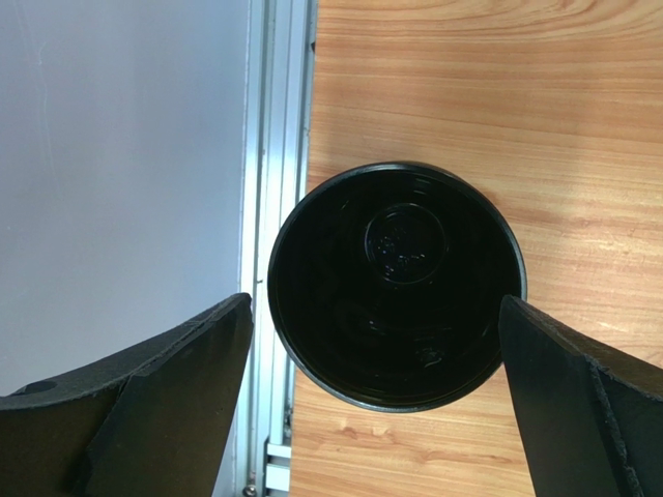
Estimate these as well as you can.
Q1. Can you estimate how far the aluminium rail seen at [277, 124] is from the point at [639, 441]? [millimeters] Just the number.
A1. 298

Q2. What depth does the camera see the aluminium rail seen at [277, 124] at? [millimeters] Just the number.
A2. 324

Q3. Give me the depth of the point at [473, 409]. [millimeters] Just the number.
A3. 287

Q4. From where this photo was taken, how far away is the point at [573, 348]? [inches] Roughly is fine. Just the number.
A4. 4

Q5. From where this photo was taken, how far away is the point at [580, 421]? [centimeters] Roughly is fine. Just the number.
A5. 8

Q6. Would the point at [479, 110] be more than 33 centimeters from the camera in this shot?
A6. no

